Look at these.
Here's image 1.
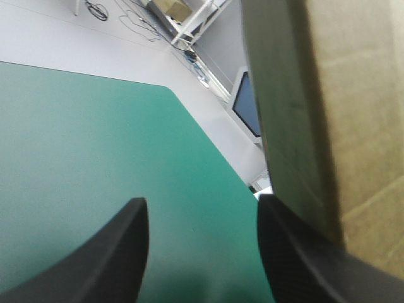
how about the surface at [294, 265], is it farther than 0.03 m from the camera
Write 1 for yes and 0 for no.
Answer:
1
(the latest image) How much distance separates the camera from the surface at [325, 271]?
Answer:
The distance from the camera to the surface at [325, 271] is 0.068 m.
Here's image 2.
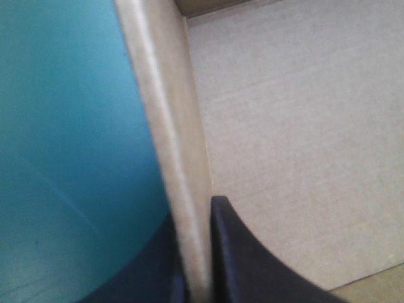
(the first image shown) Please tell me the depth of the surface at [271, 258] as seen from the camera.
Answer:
The surface at [271, 258] lies at roughly 0.101 m from the camera.
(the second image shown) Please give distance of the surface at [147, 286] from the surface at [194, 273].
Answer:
A straight line from the surface at [147, 286] to the surface at [194, 273] would be 0.019 m long.
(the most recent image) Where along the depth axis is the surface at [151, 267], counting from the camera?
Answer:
The depth at the surface at [151, 267] is 0.072 m.
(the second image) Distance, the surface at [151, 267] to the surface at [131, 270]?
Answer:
From the surface at [151, 267] to the surface at [131, 270] it is 0.005 m.
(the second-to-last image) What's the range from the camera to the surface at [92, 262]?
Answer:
The estimated depth of the surface at [92, 262] from the camera is 0.075 m.
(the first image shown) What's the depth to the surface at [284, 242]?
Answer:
The distance between the lens and the surface at [284, 242] is 0.088 m.
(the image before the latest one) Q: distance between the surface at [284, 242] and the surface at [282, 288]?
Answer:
Going straight from the surface at [284, 242] to the surface at [282, 288] covers 0.015 m.
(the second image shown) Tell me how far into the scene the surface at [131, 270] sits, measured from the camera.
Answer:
The range from the camera to the surface at [131, 270] is 0.071 m.
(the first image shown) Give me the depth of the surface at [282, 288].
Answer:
The surface at [282, 288] has a depth from the camera of 0.092 m.
